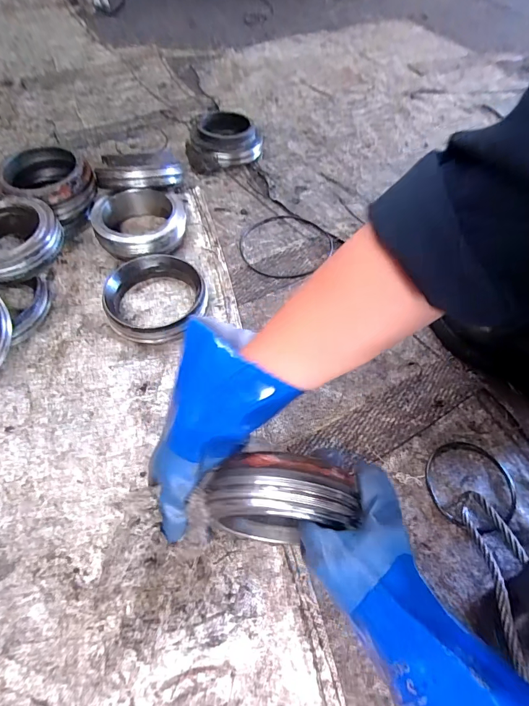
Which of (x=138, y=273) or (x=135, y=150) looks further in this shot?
(x=135, y=150)

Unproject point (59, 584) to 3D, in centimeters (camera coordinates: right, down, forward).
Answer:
(-22.0, 24.8, 39.6)

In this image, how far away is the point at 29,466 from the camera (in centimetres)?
45.9

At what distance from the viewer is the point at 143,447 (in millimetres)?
483

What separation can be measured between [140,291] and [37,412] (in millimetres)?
244

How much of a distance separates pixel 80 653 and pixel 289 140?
98.8 centimetres

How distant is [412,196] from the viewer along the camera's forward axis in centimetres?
23.8

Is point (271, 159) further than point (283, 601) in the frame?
Yes

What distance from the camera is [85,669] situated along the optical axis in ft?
1.162

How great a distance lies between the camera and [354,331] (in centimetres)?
28.2

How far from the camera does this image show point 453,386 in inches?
22.19

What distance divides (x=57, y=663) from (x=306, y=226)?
0.720m

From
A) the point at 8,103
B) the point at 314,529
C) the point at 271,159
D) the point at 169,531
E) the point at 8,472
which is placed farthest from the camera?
the point at 8,103

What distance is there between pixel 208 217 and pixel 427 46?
1.021m

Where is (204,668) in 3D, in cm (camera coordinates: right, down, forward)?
(-5.9, 30.7, 35.8)

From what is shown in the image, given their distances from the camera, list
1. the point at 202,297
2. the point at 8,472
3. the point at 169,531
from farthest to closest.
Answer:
the point at 202,297 → the point at 8,472 → the point at 169,531

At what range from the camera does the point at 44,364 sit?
54.8 centimetres

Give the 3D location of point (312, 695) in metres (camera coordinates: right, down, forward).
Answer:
(0.046, 0.329, 0.353)

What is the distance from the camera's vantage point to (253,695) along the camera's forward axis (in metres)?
0.351

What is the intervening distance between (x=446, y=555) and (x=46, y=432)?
20.14 inches

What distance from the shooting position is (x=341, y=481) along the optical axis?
0.337m

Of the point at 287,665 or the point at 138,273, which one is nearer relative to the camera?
the point at 287,665

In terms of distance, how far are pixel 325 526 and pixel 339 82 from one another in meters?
1.161
